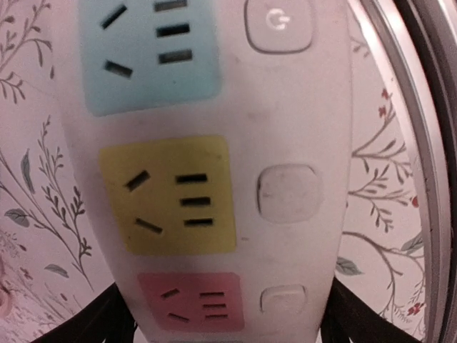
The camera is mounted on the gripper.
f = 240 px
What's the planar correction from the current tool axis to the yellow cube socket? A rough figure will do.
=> 1 cm left, then 6 cm up
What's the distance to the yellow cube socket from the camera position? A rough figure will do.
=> 6 cm
